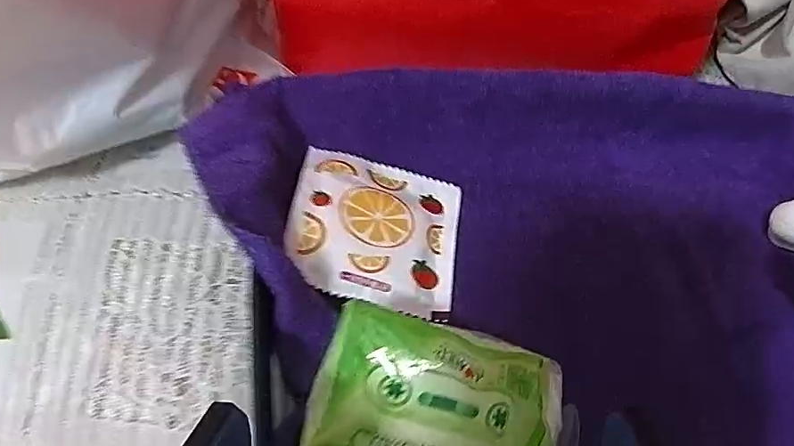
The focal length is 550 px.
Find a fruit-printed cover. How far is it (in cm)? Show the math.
Location: (369, 229)
Endpoints: (289, 210), (454, 254)
Size in the image = sqrt((454 - 289)^2 + (254 - 210)^2) = 171 px
Physical size: about 6.4 cm
Depth = focal length * physical size / size in the image = 550 * 6.4 / 171 = 20.6 cm
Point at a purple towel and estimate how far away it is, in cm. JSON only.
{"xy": [616, 200], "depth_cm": 23.3}
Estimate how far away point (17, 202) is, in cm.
20.6
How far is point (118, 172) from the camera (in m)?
0.220
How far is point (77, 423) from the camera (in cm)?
16.4
